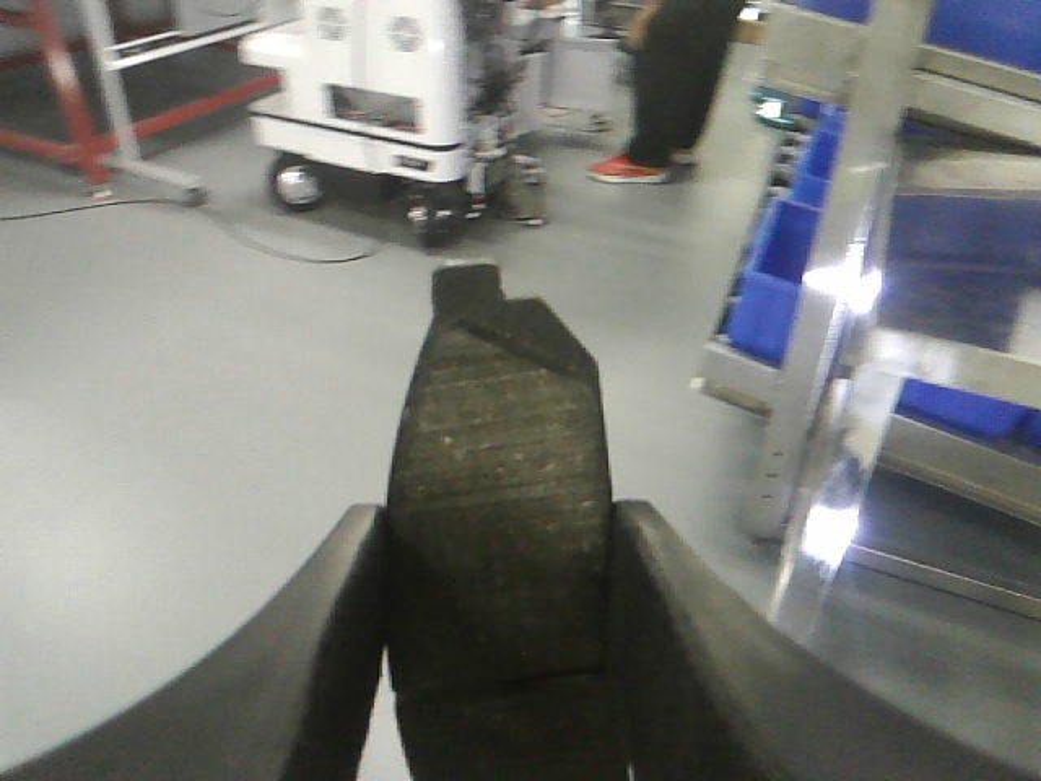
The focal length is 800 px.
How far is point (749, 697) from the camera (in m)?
0.070
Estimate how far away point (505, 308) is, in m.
0.133
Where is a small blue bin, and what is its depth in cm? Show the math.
Position in the image: (765, 309)
Endpoints: (744, 271), (799, 285)
Size in pixels = sqrt((799 - 744)^2 + (285 - 271)^2) = 57 px
Actual size: about 8.4 cm
Distance = focal length * actual size / size in pixels = 800 * 8.4 / 57 = 117.9 cm
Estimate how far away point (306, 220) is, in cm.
257.6
